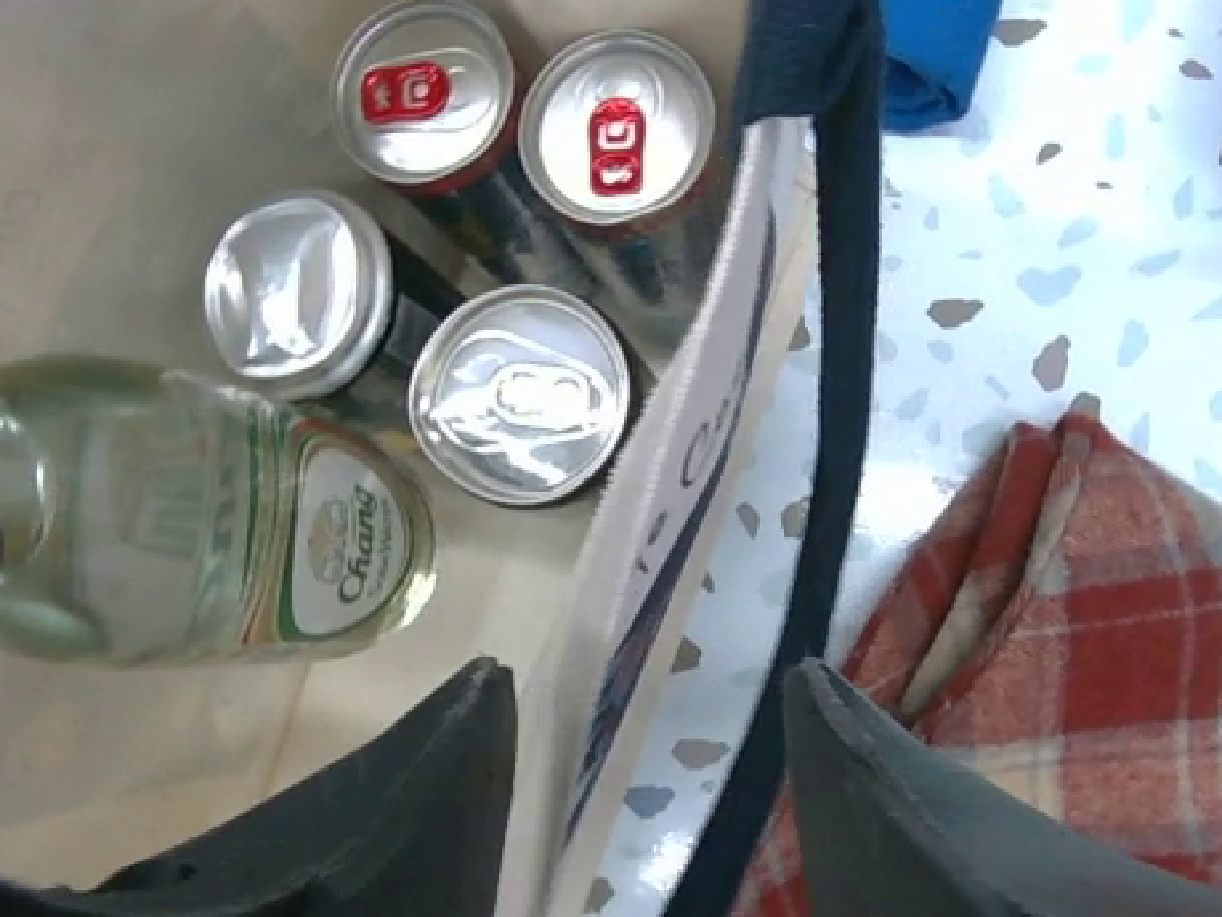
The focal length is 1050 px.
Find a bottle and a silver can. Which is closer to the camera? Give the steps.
Bottle: pixel (189, 519), depth ≈ 21.1 cm
Silver can: pixel (519, 381), depth ≈ 25.5 cm
Comparison: 21.1 < 25.5
Answer: bottle
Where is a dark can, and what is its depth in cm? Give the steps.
Position in the image: (426, 75)
Opposite edges: (391, 5), (490, 272)
Size in pixels = √((490 - 391)² + (272 - 5)²) = 285 px
Actual size ≈ 7.8 cm
Depth = focal length × actual size / size in pixels = 1050 × 7.8 / 285 = 28.7 cm
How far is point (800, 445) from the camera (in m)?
0.39
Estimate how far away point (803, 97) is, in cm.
14.0
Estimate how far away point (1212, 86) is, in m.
0.37
